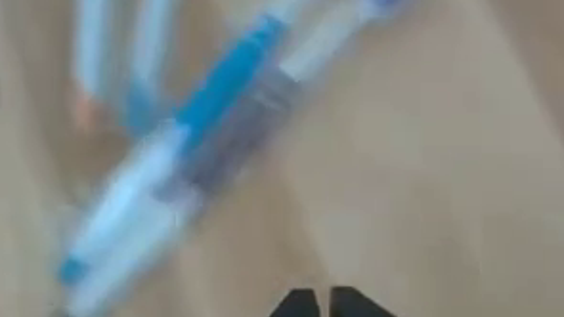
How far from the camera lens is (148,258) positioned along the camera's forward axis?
0.686ft

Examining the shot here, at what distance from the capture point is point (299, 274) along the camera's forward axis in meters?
0.201

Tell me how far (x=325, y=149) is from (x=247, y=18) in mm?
57

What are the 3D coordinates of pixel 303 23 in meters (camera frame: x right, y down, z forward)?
(0.007, -0.047, 0.221)

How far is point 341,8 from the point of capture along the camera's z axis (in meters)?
0.220

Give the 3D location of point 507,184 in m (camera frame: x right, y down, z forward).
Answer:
(0.071, 0.008, 0.197)

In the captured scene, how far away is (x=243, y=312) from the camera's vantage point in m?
0.201

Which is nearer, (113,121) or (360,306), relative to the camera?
(360,306)

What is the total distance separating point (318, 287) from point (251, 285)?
0.073 ft

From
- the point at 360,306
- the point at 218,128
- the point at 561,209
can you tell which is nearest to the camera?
the point at 360,306

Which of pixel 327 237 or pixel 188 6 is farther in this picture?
pixel 188 6

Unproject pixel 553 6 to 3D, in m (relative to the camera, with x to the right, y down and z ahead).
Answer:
(0.090, -0.050, 0.209)

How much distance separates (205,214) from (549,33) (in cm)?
12.9

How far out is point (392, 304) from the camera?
0.634ft

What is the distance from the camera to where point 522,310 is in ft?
0.611

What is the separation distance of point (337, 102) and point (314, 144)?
1.7 centimetres

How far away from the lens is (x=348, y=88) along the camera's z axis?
0.702 feet

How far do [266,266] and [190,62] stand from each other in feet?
0.260

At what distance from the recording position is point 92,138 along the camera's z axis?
0.741ft

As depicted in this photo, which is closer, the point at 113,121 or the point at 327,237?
the point at 327,237

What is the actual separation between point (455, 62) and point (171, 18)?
103 mm

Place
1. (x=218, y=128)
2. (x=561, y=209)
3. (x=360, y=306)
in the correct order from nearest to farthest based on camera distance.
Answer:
(x=360, y=306), (x=561, y=209), (x=218, y=128)

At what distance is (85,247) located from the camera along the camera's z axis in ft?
0.690
